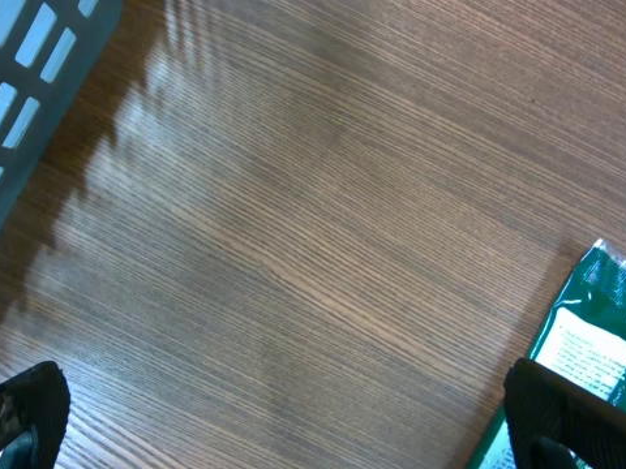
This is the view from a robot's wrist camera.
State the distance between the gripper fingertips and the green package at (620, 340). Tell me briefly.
10.1 inches from the fingertips.
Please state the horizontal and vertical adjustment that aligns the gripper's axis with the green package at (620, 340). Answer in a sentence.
It's 7.8 inches to the right and 3.7 inches down.
